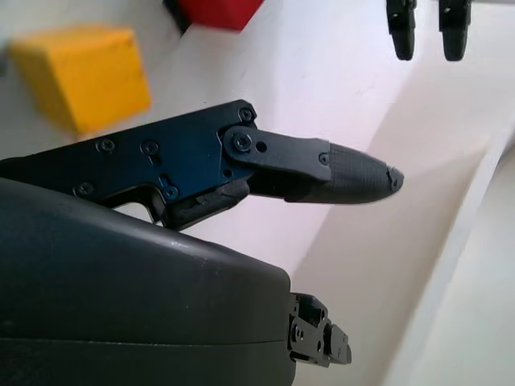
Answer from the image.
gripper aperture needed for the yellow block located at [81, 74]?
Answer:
approximately 65 mm
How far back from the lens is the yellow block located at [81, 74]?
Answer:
approximately 161 mm
